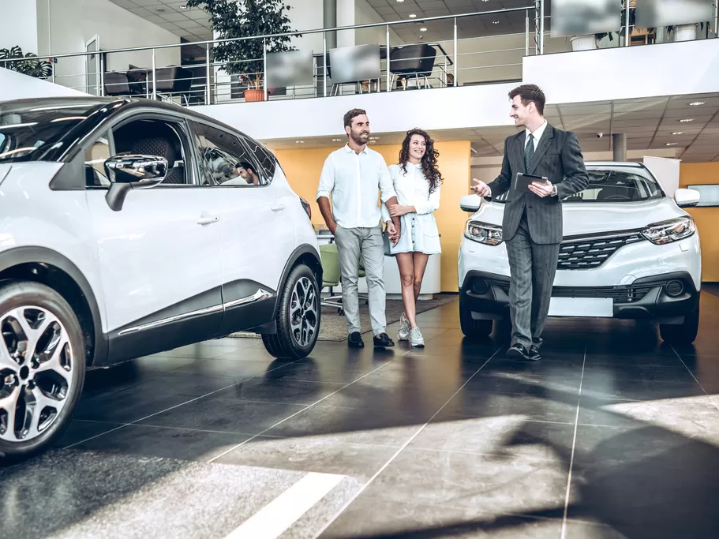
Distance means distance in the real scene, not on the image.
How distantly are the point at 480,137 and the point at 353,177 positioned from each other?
7.02m

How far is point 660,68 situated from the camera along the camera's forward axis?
8671 millimetres

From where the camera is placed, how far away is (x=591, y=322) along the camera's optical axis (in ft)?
22.6

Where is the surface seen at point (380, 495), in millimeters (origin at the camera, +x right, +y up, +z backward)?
(60, -645, -2031)

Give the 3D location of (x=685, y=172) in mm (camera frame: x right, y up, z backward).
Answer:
(7142, 2129, -15800)

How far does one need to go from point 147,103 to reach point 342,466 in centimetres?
178

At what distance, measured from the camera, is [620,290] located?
458 cm

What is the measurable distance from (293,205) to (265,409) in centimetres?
155

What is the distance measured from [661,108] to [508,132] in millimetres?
2158

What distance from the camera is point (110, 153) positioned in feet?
9.53

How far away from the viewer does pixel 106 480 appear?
216cm

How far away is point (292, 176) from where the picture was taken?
503 inches

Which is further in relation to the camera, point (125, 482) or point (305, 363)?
point (305, 363)

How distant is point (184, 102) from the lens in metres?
12.4

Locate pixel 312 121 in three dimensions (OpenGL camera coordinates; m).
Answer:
(-0.73, 2.29, -11.06)

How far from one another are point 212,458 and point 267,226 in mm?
1705

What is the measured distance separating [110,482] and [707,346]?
172 inches

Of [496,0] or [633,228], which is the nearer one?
[633,228]

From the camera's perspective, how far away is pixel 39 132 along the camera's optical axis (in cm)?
271

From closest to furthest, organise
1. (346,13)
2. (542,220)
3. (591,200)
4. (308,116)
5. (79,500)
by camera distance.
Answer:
(79,500) < (542,220) < (591,200) < (308,116) < (346,13)

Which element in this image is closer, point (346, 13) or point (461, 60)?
point (346, 13)

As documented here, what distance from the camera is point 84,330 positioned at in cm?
262

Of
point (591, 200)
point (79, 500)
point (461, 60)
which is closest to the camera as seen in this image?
point (79, 500)
